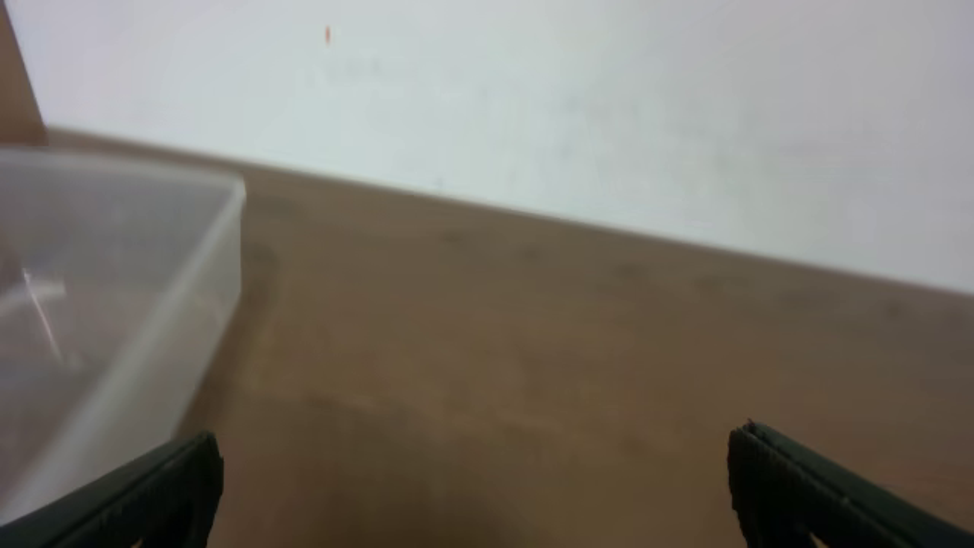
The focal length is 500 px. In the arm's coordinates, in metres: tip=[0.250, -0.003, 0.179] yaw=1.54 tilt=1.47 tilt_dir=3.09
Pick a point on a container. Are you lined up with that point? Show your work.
Container: pixel (119, 227)
Where the gripper would land if lowered vertically: below the image
Gap right in the image ≈ -0.270 m
Gap up in the image ≈ 0.280 m
Image right, in the arm's axes = (cos(yaw), sin(yaw)) = (cos(1.54), sin(1.54)) = (0.031, 1.000)
Image up, in the arm's axes = (-sin(yaw), cos(yaw)) = (-1.000, 0.031)
Move = gap right × image right + gap up × image up = -0.270 × (0.031, 1.000) + 0.280 × (-1.000, 0.031) = (-0.288, -0.261) m
New position = tip + move = (0.250, -0.003) + (-0.288, -0.261) = (-0.038, -0.264) m
Length of the move = √((-0.288)² + (-0.261)²) = 0.389 m
Lined up (within 0.02 m)? 0.389 ≥ 0.02, so no
